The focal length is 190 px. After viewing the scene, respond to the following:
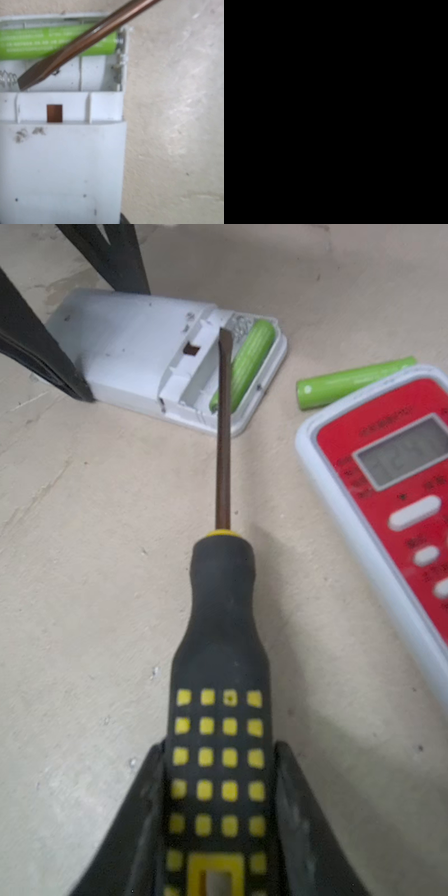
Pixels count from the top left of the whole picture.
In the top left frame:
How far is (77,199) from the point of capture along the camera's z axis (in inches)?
2.90

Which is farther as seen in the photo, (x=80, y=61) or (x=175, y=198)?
(x=175, y=198)

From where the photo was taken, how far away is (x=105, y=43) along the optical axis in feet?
0.23

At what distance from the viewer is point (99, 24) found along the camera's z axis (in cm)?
6.4

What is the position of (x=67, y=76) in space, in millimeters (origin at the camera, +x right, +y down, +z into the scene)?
(-17, -13, 73)

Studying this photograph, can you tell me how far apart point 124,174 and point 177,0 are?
69 millimetres

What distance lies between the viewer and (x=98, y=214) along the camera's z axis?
0.08m

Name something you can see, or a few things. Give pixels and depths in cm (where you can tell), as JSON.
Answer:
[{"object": "seated battery", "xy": [24, 43], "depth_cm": 6.2}, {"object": "face-down remote", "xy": [57, 171]}, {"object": "spring", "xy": [4, 81], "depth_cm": 6.6}]

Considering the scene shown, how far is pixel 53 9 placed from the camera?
7.3 centimetres

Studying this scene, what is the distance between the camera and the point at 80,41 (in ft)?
0.21

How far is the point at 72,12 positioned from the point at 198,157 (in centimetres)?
7.8

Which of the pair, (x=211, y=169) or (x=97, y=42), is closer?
(x=97, y=42)

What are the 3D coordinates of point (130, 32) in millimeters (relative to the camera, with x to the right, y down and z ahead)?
(6, -29, 80)

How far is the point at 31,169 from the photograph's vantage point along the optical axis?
0.07 meters

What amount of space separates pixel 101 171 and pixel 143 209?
3.9 centimetres

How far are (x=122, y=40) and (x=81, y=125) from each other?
0.03m

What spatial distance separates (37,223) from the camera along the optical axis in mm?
72
